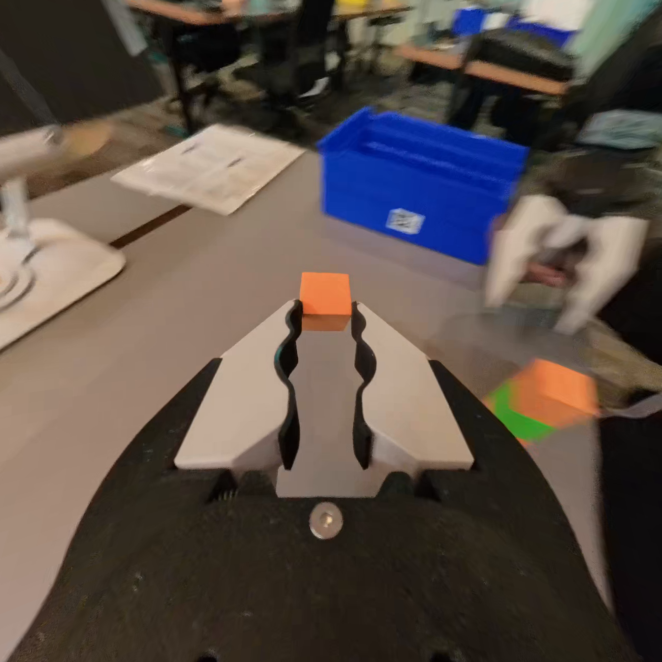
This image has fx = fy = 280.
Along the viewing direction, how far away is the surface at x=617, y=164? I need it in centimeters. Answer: The surface at x=617, y=164 sits about 21.3 cm away.
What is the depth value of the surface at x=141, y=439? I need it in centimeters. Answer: 6.8 cm from the camera.
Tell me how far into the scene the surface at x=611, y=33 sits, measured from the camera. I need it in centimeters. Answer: The depth is 354.1 cm.
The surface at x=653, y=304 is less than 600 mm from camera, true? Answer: yes
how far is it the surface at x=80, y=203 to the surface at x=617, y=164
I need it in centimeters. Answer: I get 61.9 cm.
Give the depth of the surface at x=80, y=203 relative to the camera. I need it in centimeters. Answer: It's 40.5 cm away.
